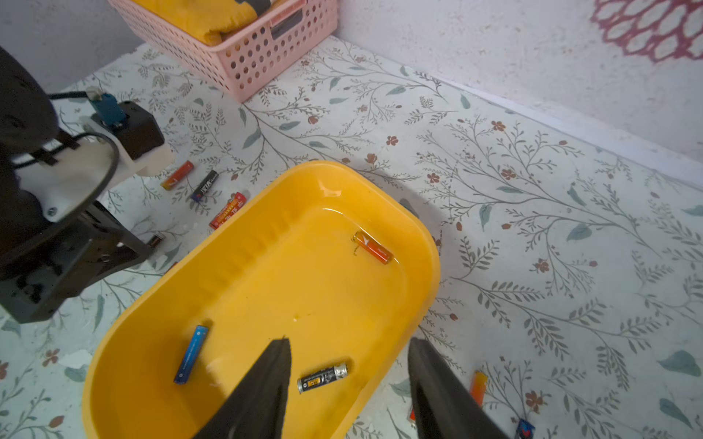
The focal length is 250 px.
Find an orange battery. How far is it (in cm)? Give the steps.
Pixel: (362, 238)
Edge pixels: (354, 233), (390, 259)
Apparent size = √((390 - 354)² + (259 - 233)²) = 44 px
Physical size ≈ 4.5 cm
Depth = focal length · physical size / apparent size = 250 · 4.5 / 44 = 25.6 cm
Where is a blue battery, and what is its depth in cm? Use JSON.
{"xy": [201, 330], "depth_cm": 22.4}
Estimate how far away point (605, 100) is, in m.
0.311
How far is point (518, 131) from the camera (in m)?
0.332
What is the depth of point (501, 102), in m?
0.371
